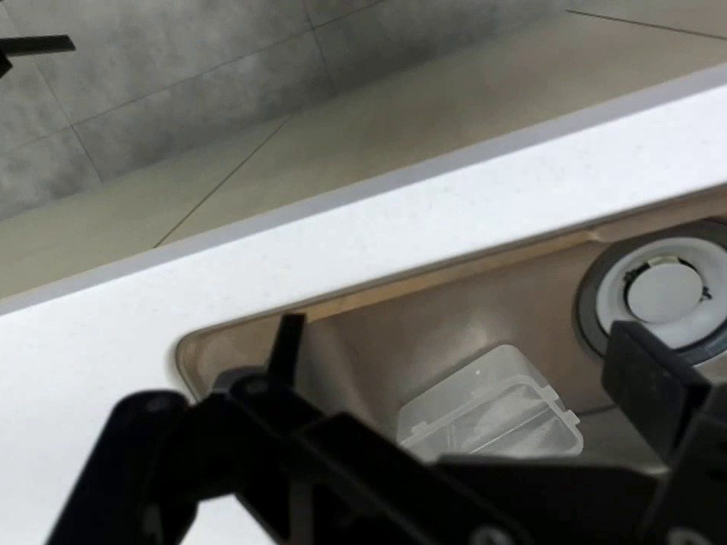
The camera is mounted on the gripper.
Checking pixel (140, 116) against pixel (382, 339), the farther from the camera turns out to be pixel (140, 116).
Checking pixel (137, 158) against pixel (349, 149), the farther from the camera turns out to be pixel (137, 158).
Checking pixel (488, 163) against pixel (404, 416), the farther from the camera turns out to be pixel (404, 416).
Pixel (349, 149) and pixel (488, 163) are 244 mm apart.
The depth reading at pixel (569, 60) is 550 mm.
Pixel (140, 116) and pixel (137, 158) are 99 mm apart.
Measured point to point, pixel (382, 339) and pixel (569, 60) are 344 mm apart.
